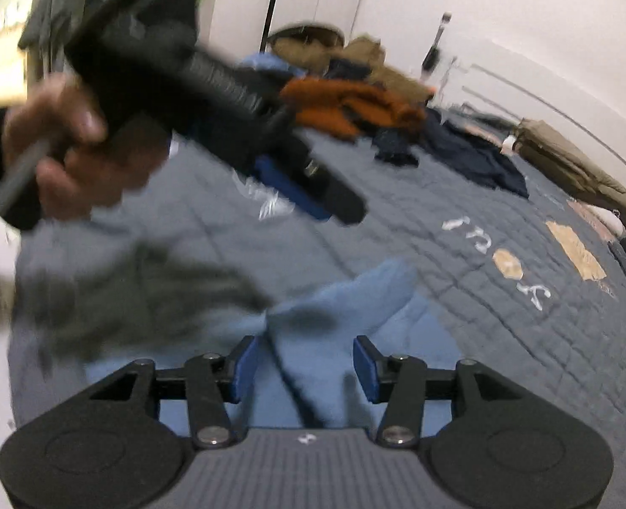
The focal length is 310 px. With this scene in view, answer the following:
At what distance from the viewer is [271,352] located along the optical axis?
7.53 inches

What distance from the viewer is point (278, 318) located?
0.21m

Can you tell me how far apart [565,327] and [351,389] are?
1.228 ft

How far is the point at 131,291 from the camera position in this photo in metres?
0.24

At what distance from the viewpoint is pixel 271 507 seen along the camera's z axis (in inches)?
1.34

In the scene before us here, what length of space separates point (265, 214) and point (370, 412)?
25.0cm

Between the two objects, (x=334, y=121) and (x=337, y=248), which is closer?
(x=337, y=248)

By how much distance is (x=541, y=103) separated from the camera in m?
1.15

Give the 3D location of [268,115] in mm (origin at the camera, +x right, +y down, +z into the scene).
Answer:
(-16, -51, 105)

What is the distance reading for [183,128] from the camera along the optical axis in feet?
0.40

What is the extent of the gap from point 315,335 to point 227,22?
209.1cm

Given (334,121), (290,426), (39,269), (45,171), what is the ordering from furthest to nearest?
(334,121), (39,269), (290,426), (45,171)

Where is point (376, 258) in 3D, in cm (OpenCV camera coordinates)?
(7.1, 0.4, 34.7)

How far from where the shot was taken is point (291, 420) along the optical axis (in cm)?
16.1

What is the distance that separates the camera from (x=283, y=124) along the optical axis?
0.11m

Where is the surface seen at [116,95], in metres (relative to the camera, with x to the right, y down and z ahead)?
(-0.084, -0.071, 0.104)

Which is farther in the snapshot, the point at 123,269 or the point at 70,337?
the point at 123,269

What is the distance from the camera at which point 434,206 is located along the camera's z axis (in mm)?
478

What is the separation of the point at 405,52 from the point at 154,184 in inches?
83.76

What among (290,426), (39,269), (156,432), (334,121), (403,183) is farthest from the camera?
(334,121)

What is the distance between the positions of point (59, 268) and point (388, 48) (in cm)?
238.5
